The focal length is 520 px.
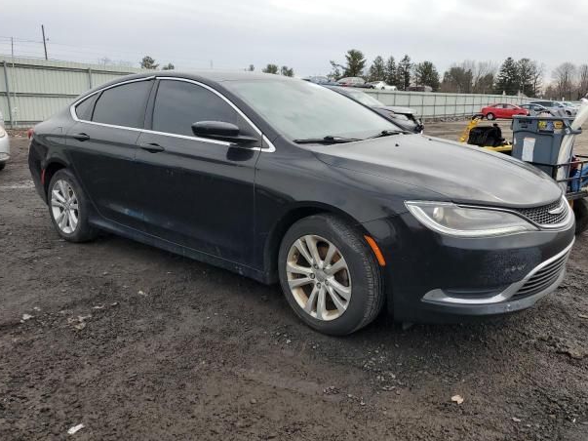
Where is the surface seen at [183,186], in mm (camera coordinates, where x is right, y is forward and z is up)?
(-803, 3783, 246)

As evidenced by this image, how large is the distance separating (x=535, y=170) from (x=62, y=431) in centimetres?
330

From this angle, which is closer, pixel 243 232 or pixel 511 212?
pixel 511 212

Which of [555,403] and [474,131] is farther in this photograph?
[474,131]

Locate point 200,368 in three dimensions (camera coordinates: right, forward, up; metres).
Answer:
(-0.52, 2.88, -0.82)

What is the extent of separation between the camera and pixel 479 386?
2.72 metres

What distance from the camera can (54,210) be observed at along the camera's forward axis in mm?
5213

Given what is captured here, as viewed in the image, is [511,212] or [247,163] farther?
[247,163]

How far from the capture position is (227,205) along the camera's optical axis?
139 inches

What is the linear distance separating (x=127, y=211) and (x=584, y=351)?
11.4 ft

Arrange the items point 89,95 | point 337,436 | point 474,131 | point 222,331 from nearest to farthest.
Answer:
point 337,436, point 222,331, point 89,95, point 474,131

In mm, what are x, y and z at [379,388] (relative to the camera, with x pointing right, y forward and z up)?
(446, 2693, -873)

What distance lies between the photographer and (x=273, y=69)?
69.8 metres

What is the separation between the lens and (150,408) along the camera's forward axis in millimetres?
2531

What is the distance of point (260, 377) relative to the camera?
9.18 feet

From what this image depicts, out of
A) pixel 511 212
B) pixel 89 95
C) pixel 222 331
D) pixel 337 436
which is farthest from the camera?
pixel 89 95

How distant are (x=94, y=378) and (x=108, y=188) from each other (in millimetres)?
2095

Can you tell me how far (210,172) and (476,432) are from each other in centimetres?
229

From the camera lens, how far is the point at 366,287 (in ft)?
9.55

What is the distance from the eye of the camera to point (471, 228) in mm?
2696

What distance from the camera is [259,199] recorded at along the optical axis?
10.9ft

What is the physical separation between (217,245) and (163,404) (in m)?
1.33

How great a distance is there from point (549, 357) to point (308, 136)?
201 cm
